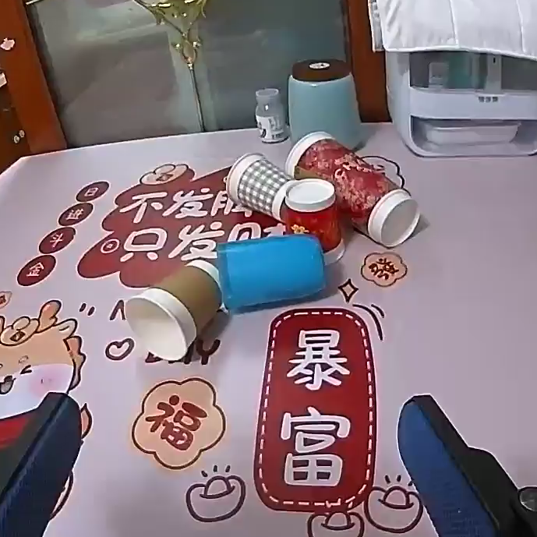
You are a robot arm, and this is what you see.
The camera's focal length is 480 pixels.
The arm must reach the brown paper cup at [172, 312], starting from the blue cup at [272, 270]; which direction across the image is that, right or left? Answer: Left.
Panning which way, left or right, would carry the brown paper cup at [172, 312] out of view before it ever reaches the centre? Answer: Right.
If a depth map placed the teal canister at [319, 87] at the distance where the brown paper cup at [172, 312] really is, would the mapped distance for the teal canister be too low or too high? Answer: Too low.
